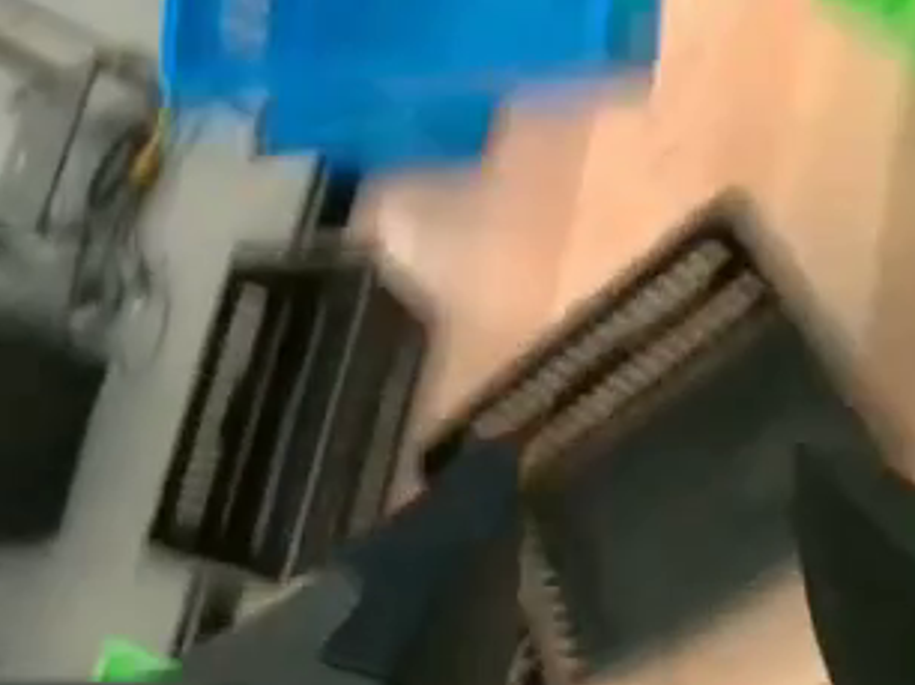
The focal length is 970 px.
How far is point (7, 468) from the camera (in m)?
2.204
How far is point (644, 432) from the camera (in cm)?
36.7
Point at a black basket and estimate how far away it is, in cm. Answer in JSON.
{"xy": [662, 405], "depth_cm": 36.7}
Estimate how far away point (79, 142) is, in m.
2.700
